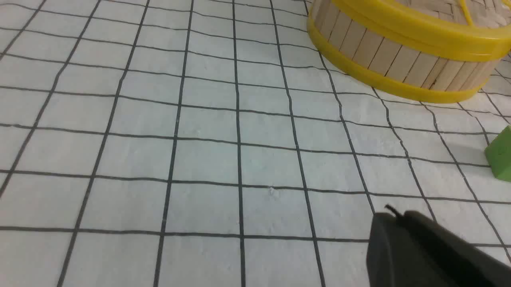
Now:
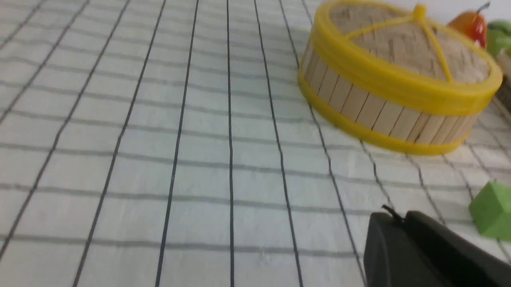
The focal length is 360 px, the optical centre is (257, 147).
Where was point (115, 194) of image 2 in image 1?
[118, 134]
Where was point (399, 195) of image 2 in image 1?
[413, 140]
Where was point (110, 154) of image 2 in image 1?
[112, 95]
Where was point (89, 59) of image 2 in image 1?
[87, 5]
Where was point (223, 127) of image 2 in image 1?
[229, 72]
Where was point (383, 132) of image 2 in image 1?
[396, 79]
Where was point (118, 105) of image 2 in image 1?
[118, 49]
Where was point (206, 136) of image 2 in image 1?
[211, 80]
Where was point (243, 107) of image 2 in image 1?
[249, 53]
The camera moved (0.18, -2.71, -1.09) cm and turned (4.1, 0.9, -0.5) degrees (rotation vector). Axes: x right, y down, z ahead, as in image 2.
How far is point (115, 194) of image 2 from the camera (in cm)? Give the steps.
Same point in image 1: (118, 134)
Lens distortion: small
With the camera's turn undone = (118, 134) rotated by (-4.1, -0.9, 0.5) degrees = (111, 159)
Disparity in y = 159 - 194 = -35 px
Pixels from centre = 159 - 147 = 12 px
Depth = (focal length * move down - pixels from centre * move ahead) / disparity = (360 * (-2.71) - 12 * (-1.09)) / (-35) = (-975.6 - (-13.08)) / (-35) = -962.52 / (-35) = 27.5 cm
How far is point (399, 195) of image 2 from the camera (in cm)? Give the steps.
Same point in image 1: (413, 140)
Lens distortion: small
With the camera's turn undone = (413, 140) rotated by (-4.1, -0.9, 0.5) degrees = (406, 167)
Disparity in y = 167 - 195 = -28 px
Pixels from centre = 167 - 147 = 20 px
Depth = (focal length * move down - pixels from centre * move ahead) / disparity = (360 * (-2.71) - 20 * (-1.09)) / (-28) = (-975.6 - (-21.8)) / (-28) = -953.8 / (-28) = 34.1 cm
